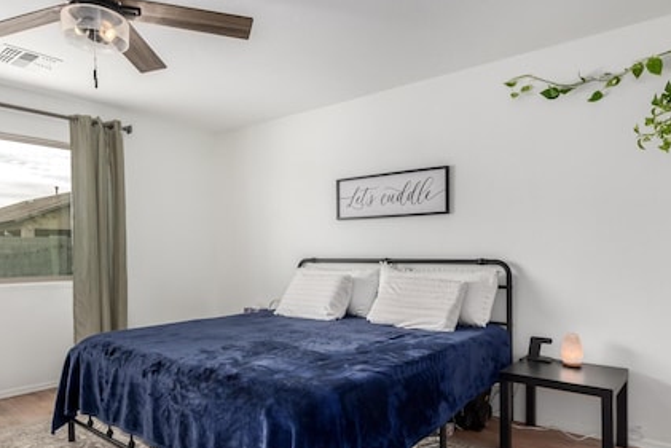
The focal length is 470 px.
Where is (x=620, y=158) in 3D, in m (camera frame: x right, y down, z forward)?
(1.70, -0.38, 3.01)

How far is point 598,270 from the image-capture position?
3.04 m

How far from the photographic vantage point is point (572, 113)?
3197mm

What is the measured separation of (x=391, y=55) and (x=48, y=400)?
12.2ft

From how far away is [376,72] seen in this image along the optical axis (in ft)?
12.1

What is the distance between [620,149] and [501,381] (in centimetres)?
157

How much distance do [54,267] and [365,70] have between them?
10.4 ft

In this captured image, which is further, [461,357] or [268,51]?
[268,51]

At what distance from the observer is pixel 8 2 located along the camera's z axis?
253 centimetres

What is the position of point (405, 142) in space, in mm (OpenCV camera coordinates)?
(553, -648, 3934)

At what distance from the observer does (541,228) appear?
3273 mm

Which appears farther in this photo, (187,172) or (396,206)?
(187,172)

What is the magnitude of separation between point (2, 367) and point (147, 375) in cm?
238

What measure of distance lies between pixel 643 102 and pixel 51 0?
3.41 metres

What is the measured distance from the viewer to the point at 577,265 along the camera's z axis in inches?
123

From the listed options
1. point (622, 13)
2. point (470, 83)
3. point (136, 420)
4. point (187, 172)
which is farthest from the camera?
point (187, 172)

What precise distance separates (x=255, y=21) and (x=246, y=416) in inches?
86.3

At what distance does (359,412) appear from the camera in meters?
1.79

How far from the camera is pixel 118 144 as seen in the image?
4312mm

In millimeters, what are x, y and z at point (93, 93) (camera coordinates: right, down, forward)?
(-2106, -1126, 4043)

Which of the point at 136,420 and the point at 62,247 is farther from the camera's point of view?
the point at 62,247

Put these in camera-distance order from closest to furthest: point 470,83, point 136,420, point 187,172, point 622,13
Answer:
point 136,420
point 622,13
point 470,83
point 187,172

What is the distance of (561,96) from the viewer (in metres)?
3.25
